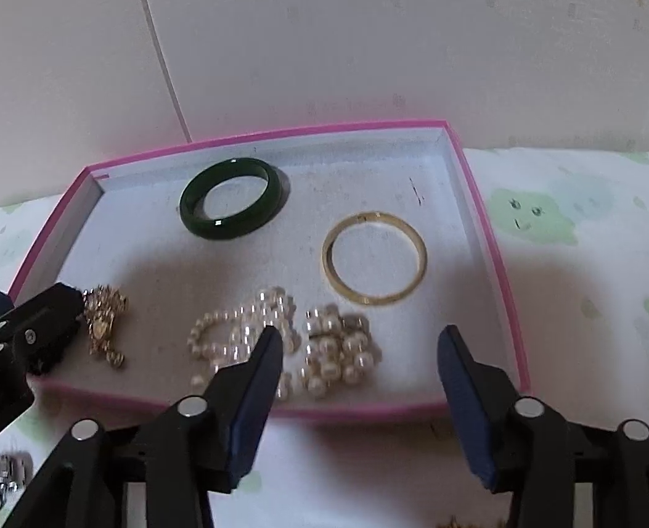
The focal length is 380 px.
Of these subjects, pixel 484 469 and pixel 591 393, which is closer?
pixel 484 469

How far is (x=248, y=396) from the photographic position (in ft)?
0.282

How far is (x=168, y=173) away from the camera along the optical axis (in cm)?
27.5

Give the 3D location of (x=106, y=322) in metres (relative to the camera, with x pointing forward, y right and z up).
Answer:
(0.192, -0.127, -0.035)

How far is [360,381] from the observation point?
161 millimetres

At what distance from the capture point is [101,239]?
25.2 cm

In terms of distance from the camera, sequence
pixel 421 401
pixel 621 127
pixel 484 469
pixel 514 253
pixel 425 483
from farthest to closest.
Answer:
1. pixel 621 127
2. pixel 514 253
3. pixel 421 401
4. pixel 425 483
5. pixel 484 469

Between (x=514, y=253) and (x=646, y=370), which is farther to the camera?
(x=514, y=253)

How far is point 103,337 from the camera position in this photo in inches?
7.42

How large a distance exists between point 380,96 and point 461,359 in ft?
0.675

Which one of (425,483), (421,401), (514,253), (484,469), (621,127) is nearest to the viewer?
(484,469)

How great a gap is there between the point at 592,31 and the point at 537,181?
0.404 ft

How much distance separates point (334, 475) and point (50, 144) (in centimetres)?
35.6

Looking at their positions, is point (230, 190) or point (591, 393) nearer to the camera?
point (591, 393)

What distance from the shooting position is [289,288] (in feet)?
0.658

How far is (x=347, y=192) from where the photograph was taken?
0.240 m

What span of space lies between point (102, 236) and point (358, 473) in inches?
9.46

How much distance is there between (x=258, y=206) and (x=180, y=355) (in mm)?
99

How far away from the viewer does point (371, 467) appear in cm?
13.7

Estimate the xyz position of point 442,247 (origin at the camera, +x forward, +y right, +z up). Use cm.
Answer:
(20.2, 6.5, 0.9)

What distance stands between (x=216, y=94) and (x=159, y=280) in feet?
0.452

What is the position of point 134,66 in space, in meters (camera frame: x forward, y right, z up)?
(0.228, -0.144, 0.142)

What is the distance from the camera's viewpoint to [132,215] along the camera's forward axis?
0.861 feet
